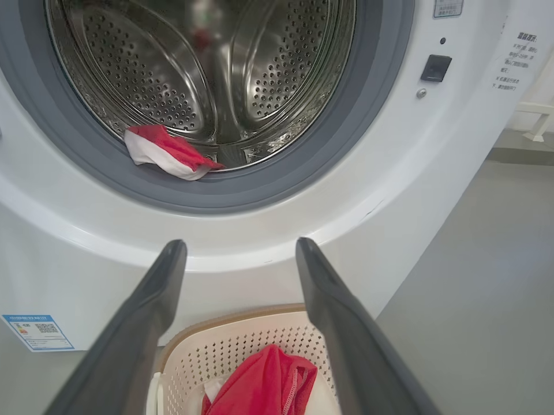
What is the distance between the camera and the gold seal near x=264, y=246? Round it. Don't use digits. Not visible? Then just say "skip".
skip
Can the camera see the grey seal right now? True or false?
True
